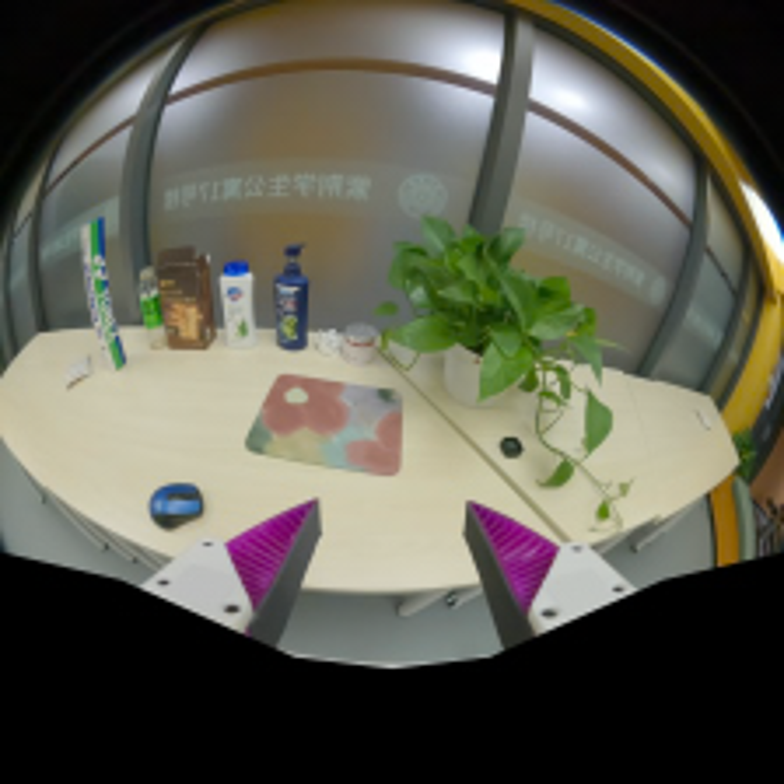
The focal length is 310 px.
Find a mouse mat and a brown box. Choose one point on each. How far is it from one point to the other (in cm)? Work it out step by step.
Mouse mat: pixel (334, 425), depth ≈ 52.5 cm
Brown box: pixel (183, 295), depth ≈ 53.3 cm
Gap in the image plane ≈ 44.7 cm
Depth gap = 53.3 - 52.5 = 0.8 cm
Straight-line distance = √(gap in the image plane² + depth gap²) = √(44.7² + 0.8²) = 44.7 cm
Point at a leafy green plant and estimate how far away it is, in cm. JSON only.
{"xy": [502, 309], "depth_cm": 48.9}
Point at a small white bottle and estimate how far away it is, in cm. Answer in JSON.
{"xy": [239, 299], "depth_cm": 58.0}
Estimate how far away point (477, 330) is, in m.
0.476
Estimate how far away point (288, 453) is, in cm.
46.0
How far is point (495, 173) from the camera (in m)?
0.538
